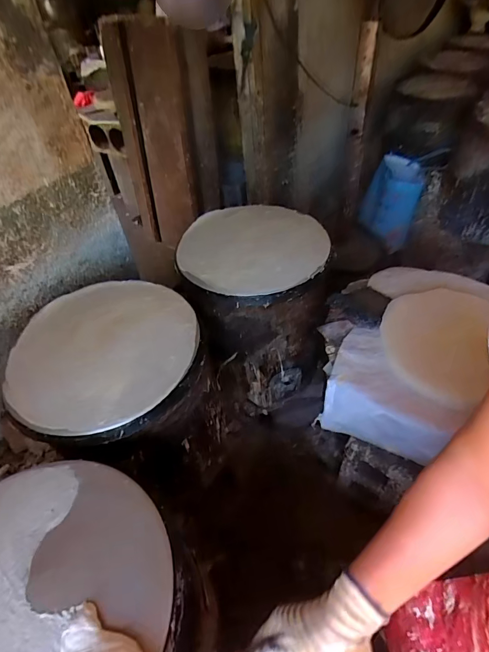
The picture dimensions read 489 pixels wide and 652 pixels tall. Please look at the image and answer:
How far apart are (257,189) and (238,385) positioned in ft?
3.397

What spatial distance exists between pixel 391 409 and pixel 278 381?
1.093 feet

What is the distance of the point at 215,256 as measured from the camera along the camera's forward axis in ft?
2.966

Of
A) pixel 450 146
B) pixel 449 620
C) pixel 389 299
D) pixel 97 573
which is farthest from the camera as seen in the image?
pixel 450 146

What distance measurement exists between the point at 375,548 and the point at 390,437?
20.66 inches

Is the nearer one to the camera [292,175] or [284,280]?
[284,280]

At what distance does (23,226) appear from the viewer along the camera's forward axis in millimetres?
836

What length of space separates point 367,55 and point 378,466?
4.719 feet

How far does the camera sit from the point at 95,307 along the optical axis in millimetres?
812

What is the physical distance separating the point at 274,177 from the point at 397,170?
22.39 inches

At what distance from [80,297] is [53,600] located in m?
0.569

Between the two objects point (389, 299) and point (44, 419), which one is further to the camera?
point (389, 299)

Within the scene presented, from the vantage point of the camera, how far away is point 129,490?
544mm

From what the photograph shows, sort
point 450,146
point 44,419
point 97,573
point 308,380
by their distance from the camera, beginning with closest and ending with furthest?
point 97,573, point 44,419, point 308,380, point 450,146

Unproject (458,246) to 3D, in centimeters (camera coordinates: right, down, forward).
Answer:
(101.4, -37.1, 175.9)

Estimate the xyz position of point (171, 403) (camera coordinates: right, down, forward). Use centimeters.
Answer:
(-12.9, 14.0, 66.9)

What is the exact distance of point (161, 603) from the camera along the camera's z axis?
0.451 m

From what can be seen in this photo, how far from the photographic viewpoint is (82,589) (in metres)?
0.462

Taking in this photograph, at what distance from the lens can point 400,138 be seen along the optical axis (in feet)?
5.682

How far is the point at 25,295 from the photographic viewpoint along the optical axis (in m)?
0.899

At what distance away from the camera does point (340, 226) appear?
5.775 ft

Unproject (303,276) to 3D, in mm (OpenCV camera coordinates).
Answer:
(134, -111, 848)
